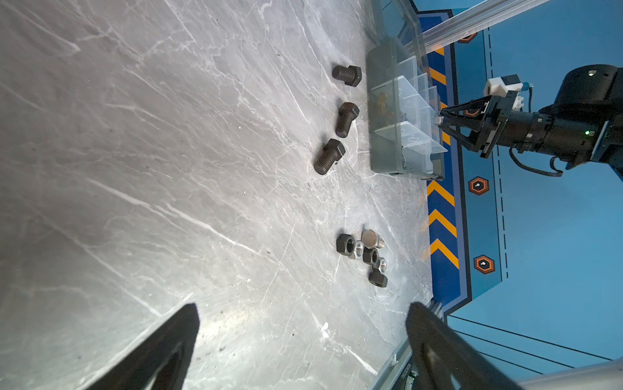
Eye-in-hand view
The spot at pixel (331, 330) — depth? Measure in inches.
Depth: 10.5 in.
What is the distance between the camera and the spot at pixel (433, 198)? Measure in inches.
Close to 26.1 in.
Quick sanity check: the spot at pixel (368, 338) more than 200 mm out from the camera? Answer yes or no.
yes
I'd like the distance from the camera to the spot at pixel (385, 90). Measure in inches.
Somewhere near 13.5 in.
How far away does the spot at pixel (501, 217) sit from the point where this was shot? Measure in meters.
About 0.566 m from the camera.
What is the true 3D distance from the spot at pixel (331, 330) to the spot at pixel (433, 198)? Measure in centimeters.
My estimate is 55.3 cm.
